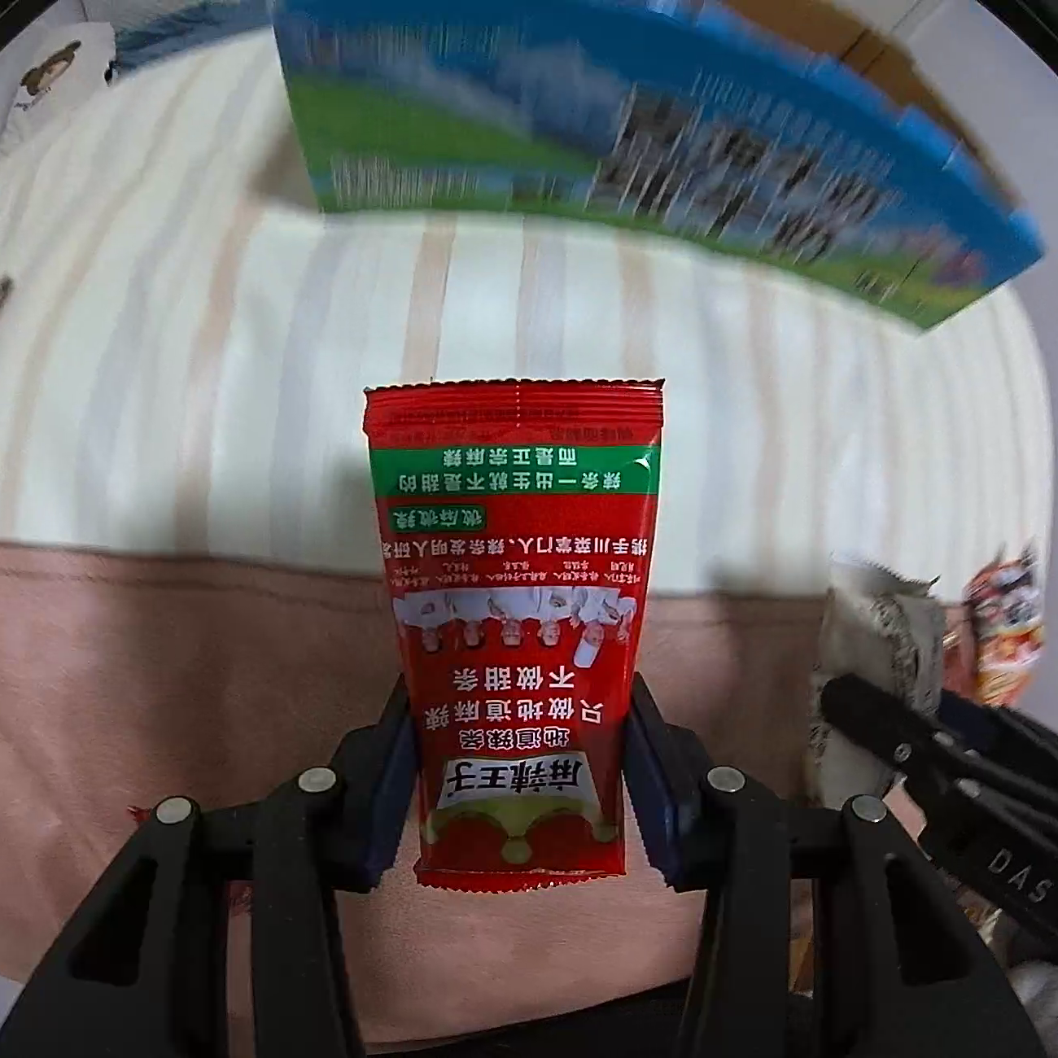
The physical width of the red snack packet at (514, 587) comes out to 0.04 metres.
Looking through the camera, the red snack packet at (514, 587) is about 0.09 metres away.
The range from the camera to the cream striped cloth at (189, 367) is 0.16 metres.
